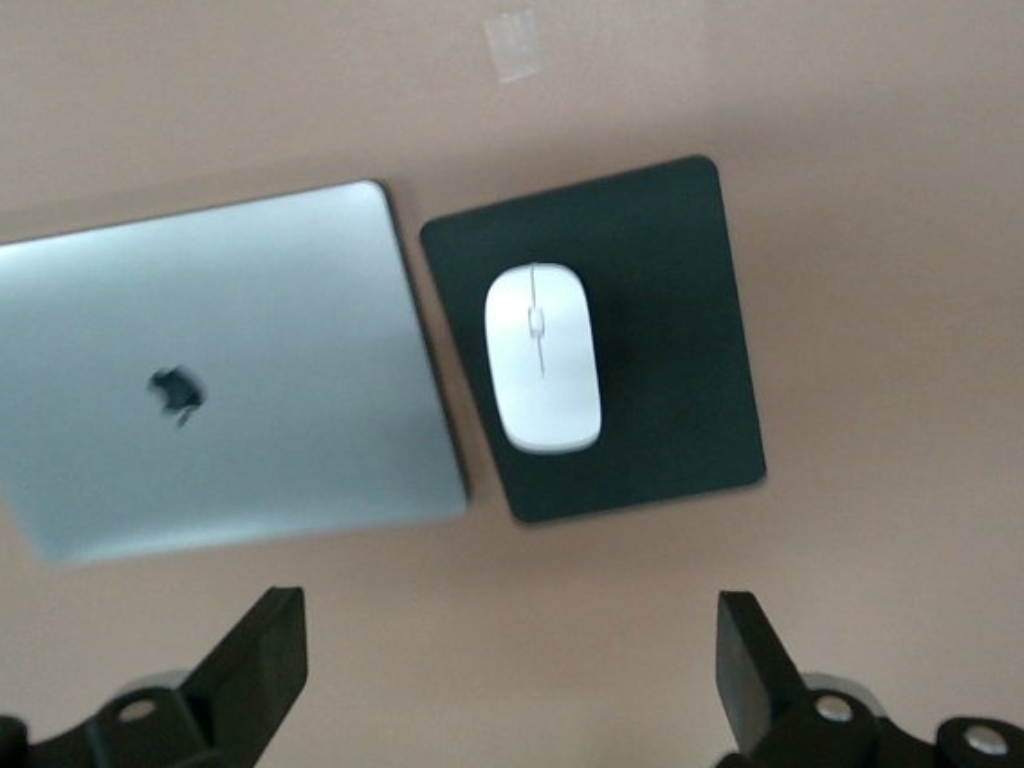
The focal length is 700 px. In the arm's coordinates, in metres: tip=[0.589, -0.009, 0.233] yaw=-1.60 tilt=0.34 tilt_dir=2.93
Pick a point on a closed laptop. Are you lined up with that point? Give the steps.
Closed laptop: at (210, 372)
Spot straight below the gripper: (563, 283)
Gap right in the image ≈ -0.208 m
Gap up in the image ≈ -0.053 m
Image right, in the arm's axes = (cos(yaw), sin(yaw)) = (cos(-1.60), sin(-1.60)) = (-0.029, -1.000)
Image up, in the arm's axes = (-sin(yaw), cos(yaw)) = (1.000, -0.029)
Move = gap right × image right + gap up × image up = -0.208 × (-0.029, -1.000) + (-0.053) × (1.000, -0.029) = (-0.047, 0.210) m
New position = tip + move = (0.589, -0.009) + (-0.047, 0.210) = (0.542, 0.201) m
Length of the move = √((-0.047)² + 0.210²) = 0.215 m
Lined up (within 0.02 m)? 0.215 ≥ 0.02, so no
